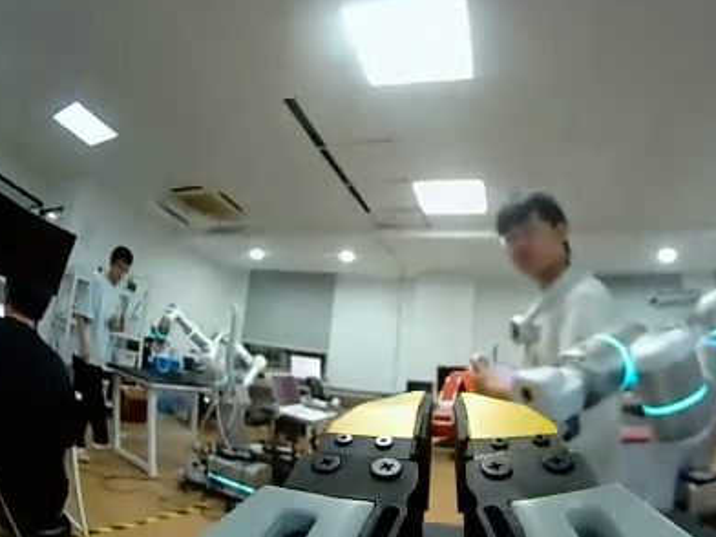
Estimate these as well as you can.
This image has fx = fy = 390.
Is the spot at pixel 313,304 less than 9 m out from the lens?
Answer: Yes.
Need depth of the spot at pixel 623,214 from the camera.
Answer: Roughly 315 cm.
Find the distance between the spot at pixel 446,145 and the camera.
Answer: Roughly 258 cm.
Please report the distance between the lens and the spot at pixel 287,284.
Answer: Roughly 594 cm.
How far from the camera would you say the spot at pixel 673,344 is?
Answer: Roughly 39 cm.
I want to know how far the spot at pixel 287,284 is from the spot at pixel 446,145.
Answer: Roughly 393 cm.
